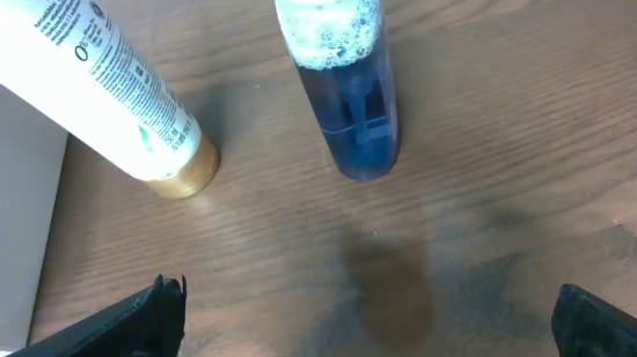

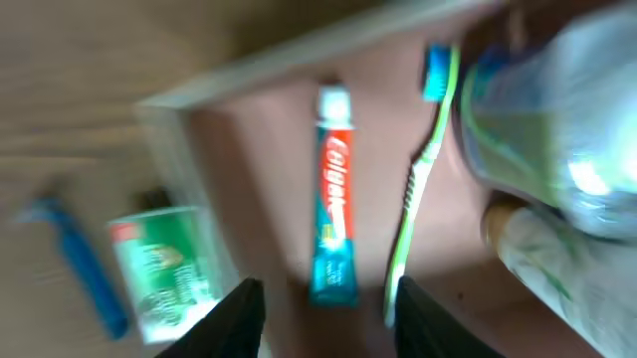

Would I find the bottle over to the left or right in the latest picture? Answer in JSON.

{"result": "right"}

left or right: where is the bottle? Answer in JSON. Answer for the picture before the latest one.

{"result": "left"}

